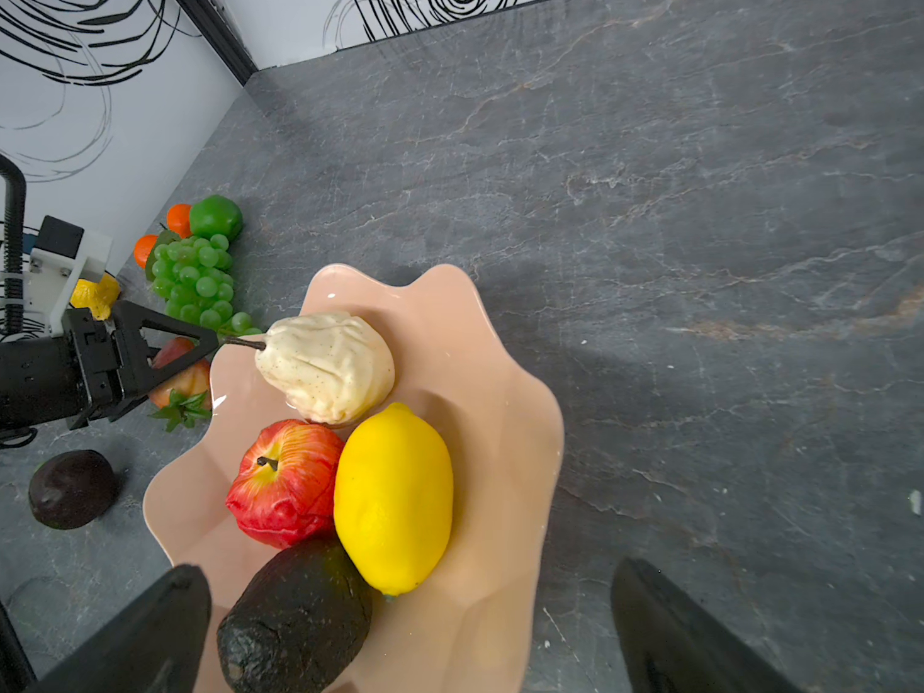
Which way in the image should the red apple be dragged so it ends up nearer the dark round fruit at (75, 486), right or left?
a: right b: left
b
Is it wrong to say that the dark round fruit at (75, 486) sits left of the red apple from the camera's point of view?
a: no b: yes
a
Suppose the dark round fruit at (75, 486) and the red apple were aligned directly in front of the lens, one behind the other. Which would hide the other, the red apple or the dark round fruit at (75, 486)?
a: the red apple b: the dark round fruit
a
